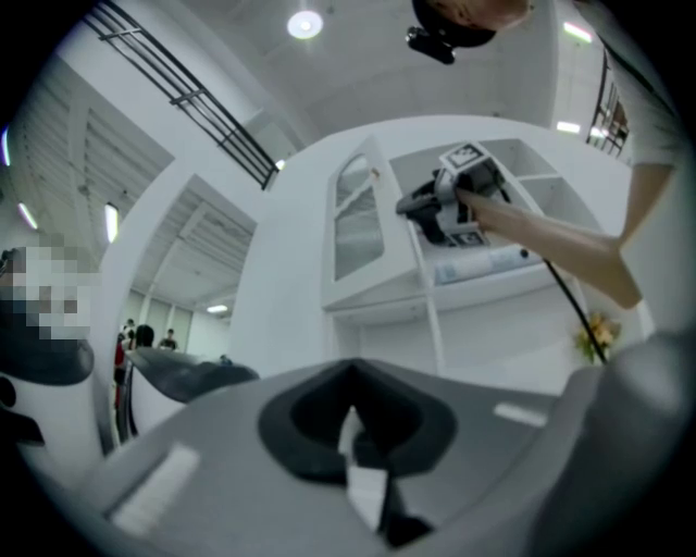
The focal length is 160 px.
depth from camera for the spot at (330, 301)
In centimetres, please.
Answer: 44.7
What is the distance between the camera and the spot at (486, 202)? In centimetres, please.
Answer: 19.0
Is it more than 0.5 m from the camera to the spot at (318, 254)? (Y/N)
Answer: Y
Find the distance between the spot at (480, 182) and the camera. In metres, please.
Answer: 0.204
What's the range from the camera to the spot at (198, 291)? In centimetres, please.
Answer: 355.2
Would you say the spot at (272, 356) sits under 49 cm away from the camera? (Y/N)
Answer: N
